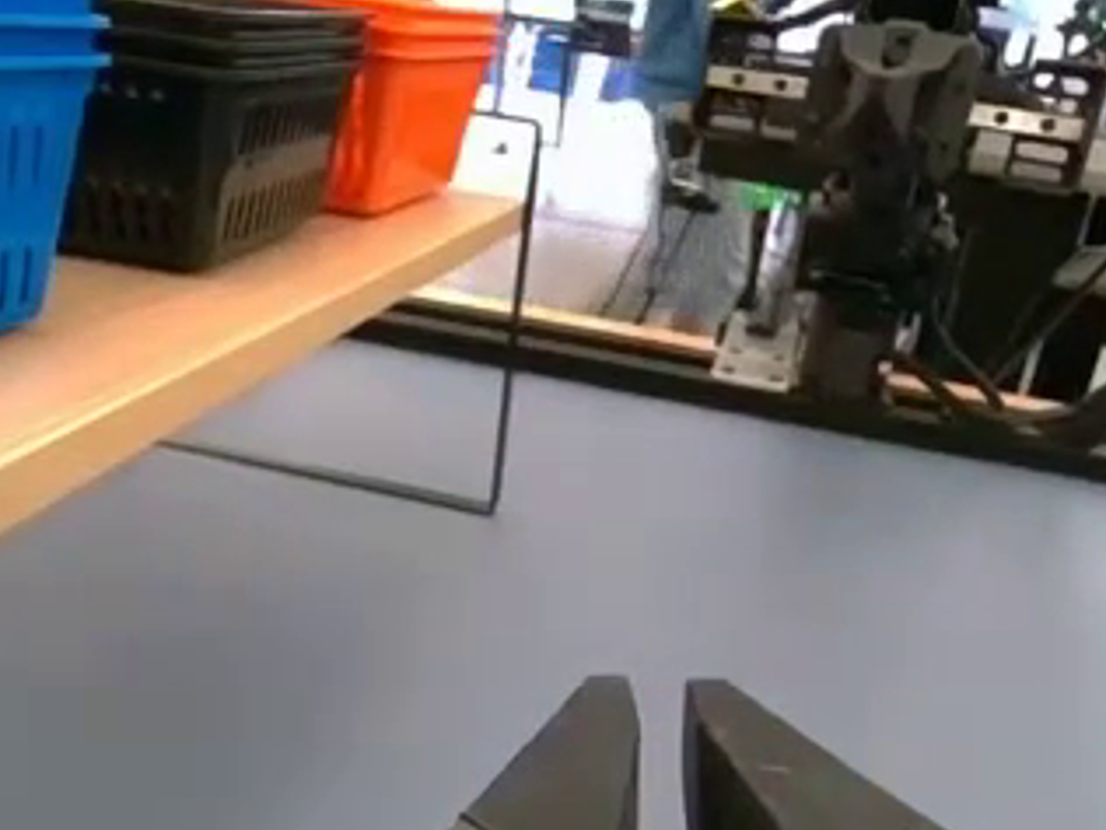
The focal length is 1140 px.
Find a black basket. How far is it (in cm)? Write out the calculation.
Location: (201, 169)
Endpoints: (206, 268), (209, 69)
Size in pixels = sqrt((209 - 206)^2 + (268 - 69)^2) = 199 px
Real size ≈ 5.3 cm
Depth = focal length * real size / size in pixels = 1140 * 5.3 / 199 = 30.4 cm
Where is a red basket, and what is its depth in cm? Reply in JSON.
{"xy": [435, 43], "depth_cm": 39.1}
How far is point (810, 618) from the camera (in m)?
0.494
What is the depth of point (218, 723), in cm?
37.6
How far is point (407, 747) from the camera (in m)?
0.376
